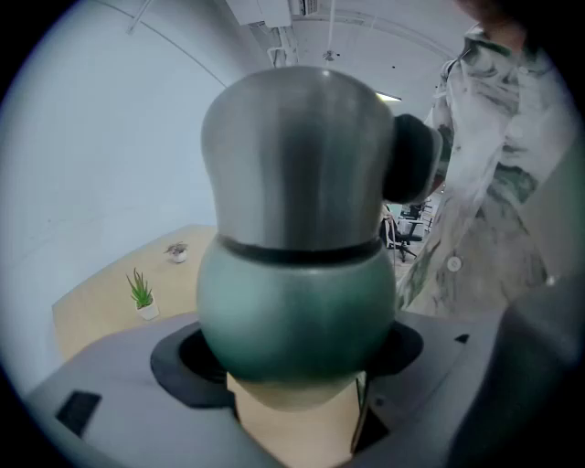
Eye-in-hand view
What is the distance between the camera and the spot at pixel (399, 268)?
=> 200.2cm
how far away is the spot at pixel (252, 251) from the spot at pixel (322, 263)
=> 4.2cm
How far is the spot at pixel (399, 268) away from the spot at pixel (207, 228)?
=> 277.8cm
Depth reading at the spot at pixel (322, 263)?
=> 7.9cm
hey which is further back, the spot at pixel (328, 235) or the spot at pixel (187, 241)
=> The spot at pixel (187, 241)
So which is further, the spot at pixel (164, 263) or the spot at pixel (207, 228)?
=> The spot at pixel (207, 228)
What's the spatial distance between the spot at pixel (164, 263) and the spot at pixel (187, 241)?
=> 24.1cm
From where this photo was taken, how far away is the spot at pixel (252, 251)?
=> 8.1cm
